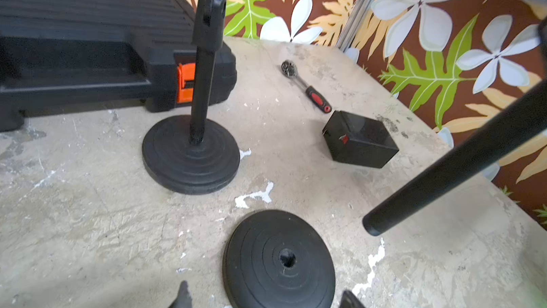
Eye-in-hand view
Would an arrow drawn from the gripper pointing toward the black pole at (466, 160) aim to the left or right?
A: right
B: left
Answer: A: right
If this photo were printed as a transparency, would the black pole at (466, 160) appear on the left or right when viewed face-down?
A: left
B: right
Answer: A: left
